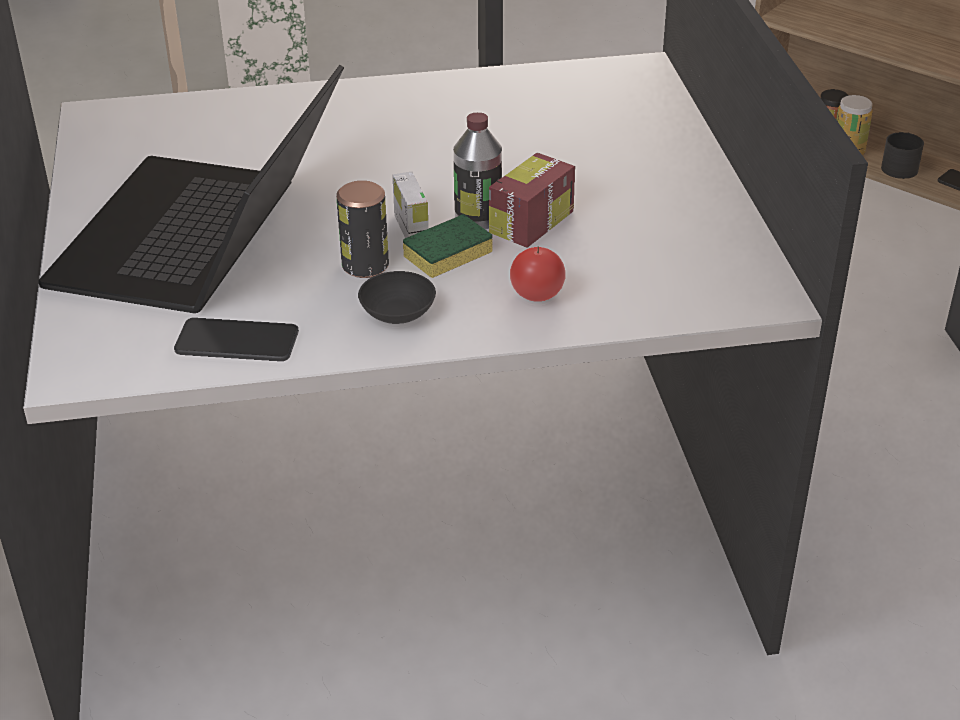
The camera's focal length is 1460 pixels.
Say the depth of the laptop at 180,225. 6.9 ft.
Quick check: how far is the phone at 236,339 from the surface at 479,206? 1.4 ft.
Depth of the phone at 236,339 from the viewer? 6.2 ft.
